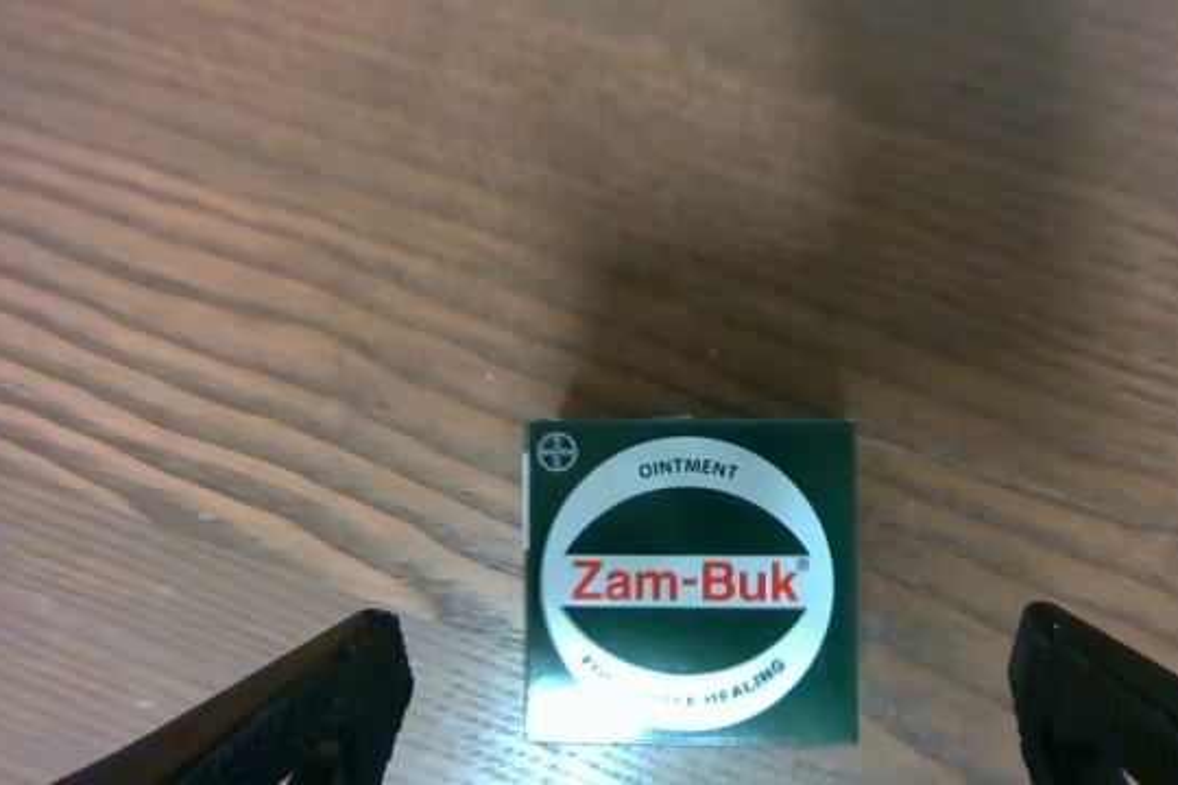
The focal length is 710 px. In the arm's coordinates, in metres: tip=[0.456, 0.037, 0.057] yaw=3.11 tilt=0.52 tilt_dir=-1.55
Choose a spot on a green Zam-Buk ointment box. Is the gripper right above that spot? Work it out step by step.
Green Zam-Buk ointment box: pixel (692, 587)
Going straight down, the gripper lands at: (694, 587)
Offset right in the picture ≈ 0.000 m
Offset up in the picture ≈ 0.000 m
Picture right, in the arm's axes = (cos(yaw), sin(yaw)) = (cos(3.11), sin(3.11)) = (-1.000, 0.032)
Picture up, in the arm's axes = (-sin(yaw), cos(yaw)) = (-0.032, -1.000)
Move = offset right × picture right + offset up × picture up = 0.000 × (-1.000, 0.032) + 0.000 × (-0.032, -1.000) = (0.000, 0.000) m
Goal = tip + move = (0.456, 0.037) + (0.000, 0.000) = (0.456, 0.037) m
Length of the move = √(0.000² + 0.000²) = 0.000 m
Lined up (within 0.02 m)? 0.000 < 0.02, so yes
